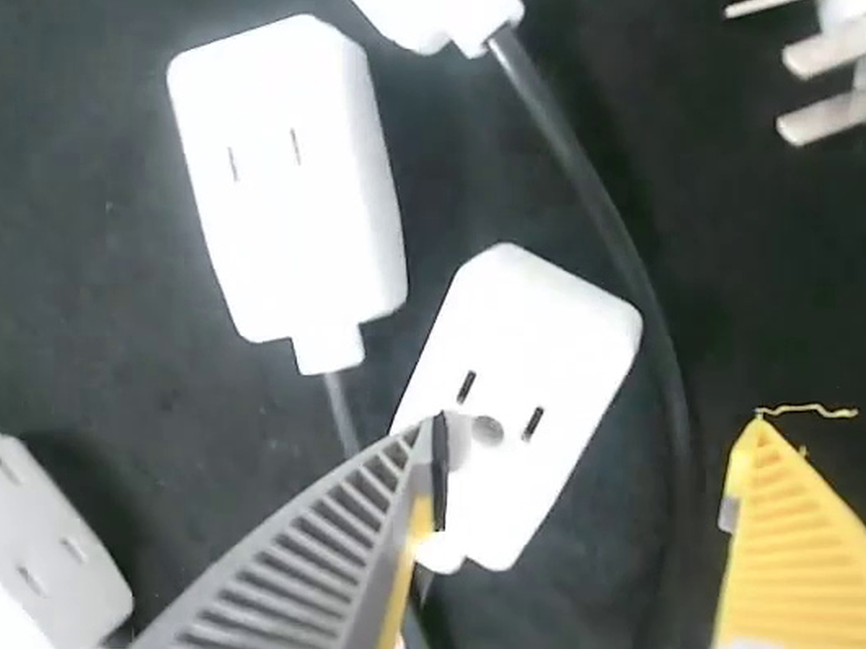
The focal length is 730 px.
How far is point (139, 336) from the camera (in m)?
0.17
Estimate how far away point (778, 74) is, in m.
0.13
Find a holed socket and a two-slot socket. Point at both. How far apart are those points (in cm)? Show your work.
Holed socket: pixel (524, 387), depth ≈ 12.8 cm
Two-slot socket: pixel (287, 172), depth ≈ 13.1 cm
Difference in the image plane ≈ 5.7 cm
Depth difference = 13.1 - 12.8 = 0.3 cm
Total distance = √(difference in the image plane² + depth difference²) = √(5.7² + 0.3²) = 5.7 cm
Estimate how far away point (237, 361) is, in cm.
16.9
